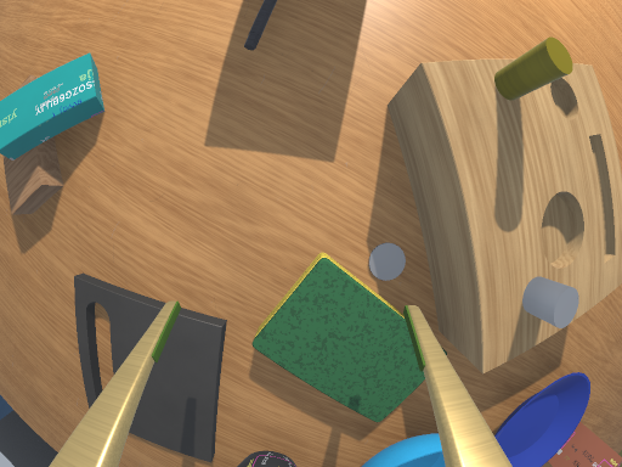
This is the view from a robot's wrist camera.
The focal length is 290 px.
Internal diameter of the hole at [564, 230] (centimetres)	4
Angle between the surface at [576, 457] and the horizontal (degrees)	90
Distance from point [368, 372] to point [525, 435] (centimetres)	24
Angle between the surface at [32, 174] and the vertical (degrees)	89
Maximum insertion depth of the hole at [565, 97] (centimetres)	1
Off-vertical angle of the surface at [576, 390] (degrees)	54
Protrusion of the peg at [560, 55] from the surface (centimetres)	4
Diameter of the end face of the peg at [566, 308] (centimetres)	2
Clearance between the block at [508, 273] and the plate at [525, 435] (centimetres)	9
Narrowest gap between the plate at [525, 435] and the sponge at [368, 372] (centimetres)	11
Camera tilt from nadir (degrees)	5
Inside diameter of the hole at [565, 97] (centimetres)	3
